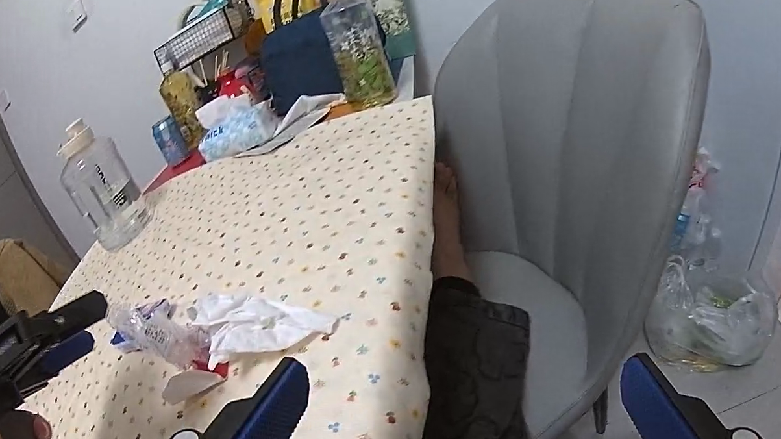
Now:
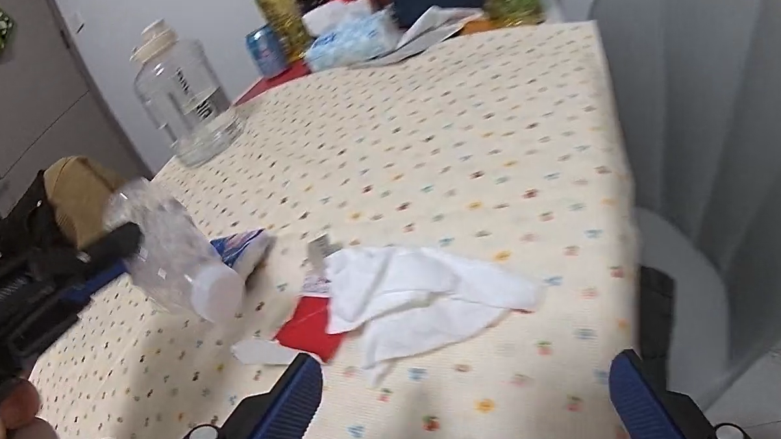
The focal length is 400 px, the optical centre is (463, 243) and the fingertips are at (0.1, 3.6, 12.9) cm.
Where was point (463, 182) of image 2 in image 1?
[300, 252]
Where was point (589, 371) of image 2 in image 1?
[364, 374]
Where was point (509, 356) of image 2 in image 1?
[313, 369]
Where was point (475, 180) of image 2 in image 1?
[308, 250]
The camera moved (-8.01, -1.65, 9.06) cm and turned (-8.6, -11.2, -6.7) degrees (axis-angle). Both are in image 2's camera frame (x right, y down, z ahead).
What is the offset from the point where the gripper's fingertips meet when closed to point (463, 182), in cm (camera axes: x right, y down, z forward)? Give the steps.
Match in image 1: (300, 252)
Lens distortion: too large to triangulate
Depth: about 28.7 cm
Right of the camera = (x - centre x) * depth / focal length = (463 - 463) * 28.7 / 400 = 0.0 cm
Down from the camera = (y - centre y) * depth / focal length = (182 - 243) * 28.7 / 400 = -4.4 cm
Offset = (right, down, depth) - fingertips = (0.0, -4.4, 28.7) - (0.1, 3.6, 12.9) = (-0.1, -8.0, 15.8) cm
Between the fingers? no
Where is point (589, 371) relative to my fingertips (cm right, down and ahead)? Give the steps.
Match in image 1: (364, 374)
Lens distortion: too large to triangulate
Depth: about 17.0 cm
Right of the camera: about 5.8 cm
Down from the camera: about 5.8 cm
Offset = (right, down, depth) - fingertips = (5.8, 5.8, 17.0) - (0.1, 3.6, 12.9) = (5.7, 2.2, 4.1) cm
Between the fingers? no
